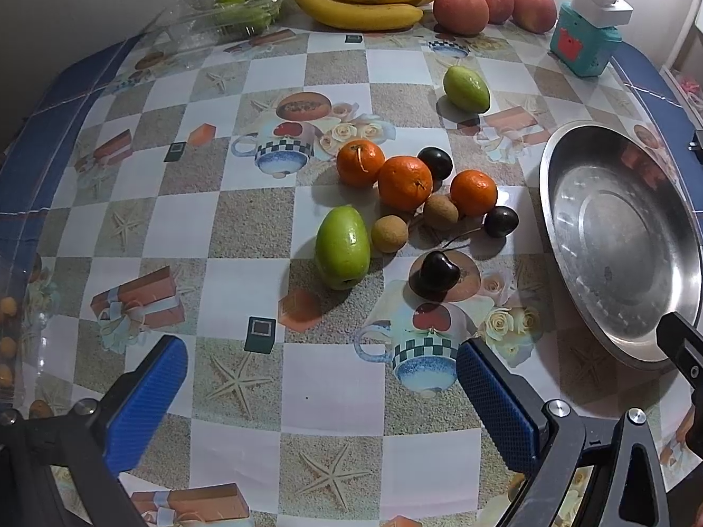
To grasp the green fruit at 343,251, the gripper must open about 3.5 centimetres.
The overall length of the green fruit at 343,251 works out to 5.5 centimetres.
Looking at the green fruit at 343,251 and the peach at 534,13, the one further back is the peach.
